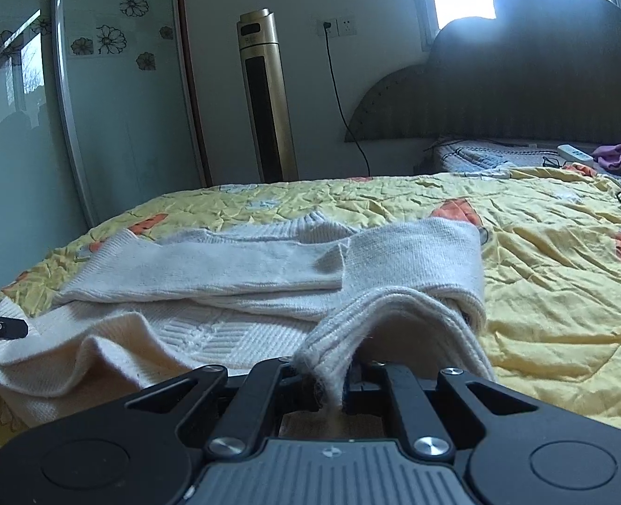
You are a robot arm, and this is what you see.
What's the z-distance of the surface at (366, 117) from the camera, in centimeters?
About 143.7 cm.
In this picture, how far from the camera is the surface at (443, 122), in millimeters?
About 1365 mm.
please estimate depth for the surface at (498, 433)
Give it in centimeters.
About 5.3 cm.
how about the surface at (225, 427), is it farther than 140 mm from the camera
No.
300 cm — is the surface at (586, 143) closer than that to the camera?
Yes.
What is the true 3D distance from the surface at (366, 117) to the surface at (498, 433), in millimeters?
About 1535 mm.
